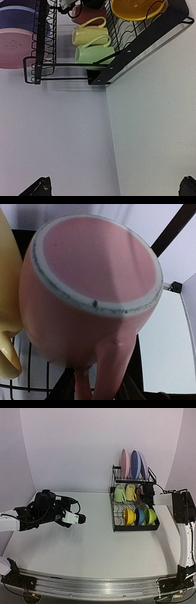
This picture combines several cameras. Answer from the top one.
Input: how far left or right do the fingers have to go to be in line with the rack near [146, 35]
Use cm. Use a full sentence.
Output: The left-right offset of the rack near [146, 35] with respect to the end effector is 5.6 centimeters to the right.
Input: 60 centimeters forward along the gripper axis — would that still leave it short of the rack near [146, 35]? (Y/N)
Output: N
